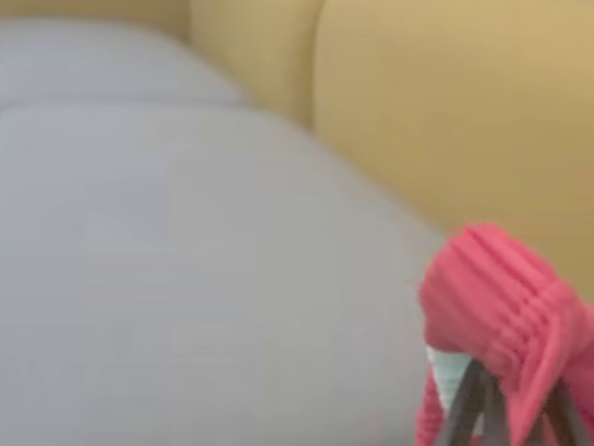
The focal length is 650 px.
In the depth comparison of the spot at x=62, y=217 and the spot at x=155, y=402, the closer one is the spot at x=155, y=402.
In the depth comparison of the spot at x=397, y=233 and the spot at x=353, y=395, the closer one is the spot at x=353, y=395.
In the depth comparison of the spot at x=128, y=199 and the spot at x=143, y=379, the closer one is the spot at x=143, y=379.
Measured from the camera, the spot at x=23, y=396 is 0.538 m away.
The 3D distance between the spot at x=143, y=379 and the spot at x=397, y=233 comes to 0.412 m.
